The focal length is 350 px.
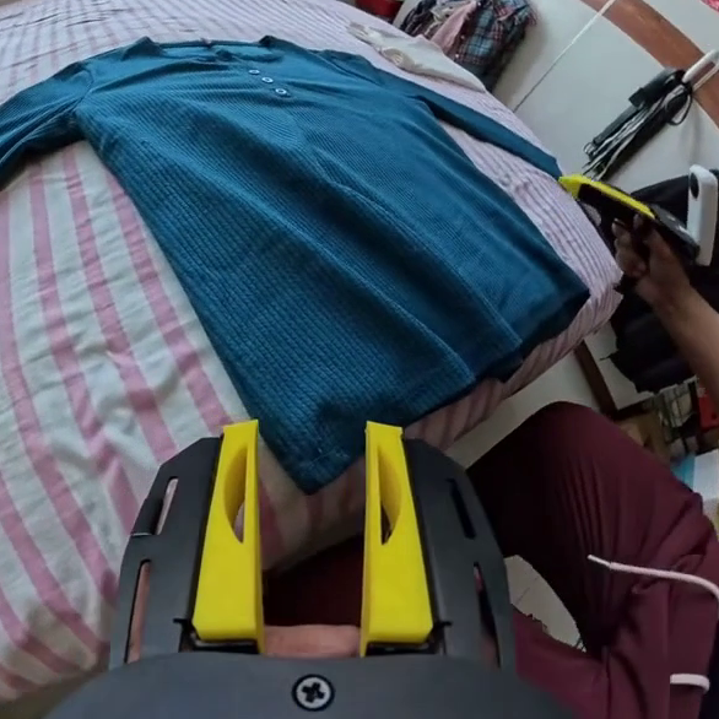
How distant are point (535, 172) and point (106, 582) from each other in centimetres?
116.6

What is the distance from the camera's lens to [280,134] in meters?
0.415

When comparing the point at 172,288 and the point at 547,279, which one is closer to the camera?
the point at 172,288

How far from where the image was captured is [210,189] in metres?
0.308

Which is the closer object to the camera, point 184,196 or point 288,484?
point 288,484

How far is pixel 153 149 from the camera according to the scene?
30.8 cm

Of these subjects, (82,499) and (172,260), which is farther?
(172,260)

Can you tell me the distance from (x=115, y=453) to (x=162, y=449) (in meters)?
0.035

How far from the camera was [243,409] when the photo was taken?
0.829 ft

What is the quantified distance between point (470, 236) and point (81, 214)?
49.3cm

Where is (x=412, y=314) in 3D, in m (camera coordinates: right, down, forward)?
(0.056, -0.047, 0.361)

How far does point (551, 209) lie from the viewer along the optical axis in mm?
765

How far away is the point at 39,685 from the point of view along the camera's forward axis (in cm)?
10.8

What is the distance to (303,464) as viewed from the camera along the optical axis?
0.802 feet

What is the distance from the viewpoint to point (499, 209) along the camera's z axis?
569 millimetres

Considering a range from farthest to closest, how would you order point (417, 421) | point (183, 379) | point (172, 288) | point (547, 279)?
1. point (547, 279)
2. point (417, 421)
3. point (172, 288)
4. point (183, 379)

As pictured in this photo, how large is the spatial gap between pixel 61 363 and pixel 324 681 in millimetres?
287

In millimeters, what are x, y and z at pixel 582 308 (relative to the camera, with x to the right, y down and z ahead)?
(450, -117, 633)

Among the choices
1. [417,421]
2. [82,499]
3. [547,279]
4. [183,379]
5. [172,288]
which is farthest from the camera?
[547,279]

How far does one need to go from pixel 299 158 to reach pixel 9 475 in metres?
0.418

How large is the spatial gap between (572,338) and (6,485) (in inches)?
32.41

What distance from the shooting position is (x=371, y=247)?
371mm

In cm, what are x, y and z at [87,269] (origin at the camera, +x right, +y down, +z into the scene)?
(-24.2, -9.5, 25.1)
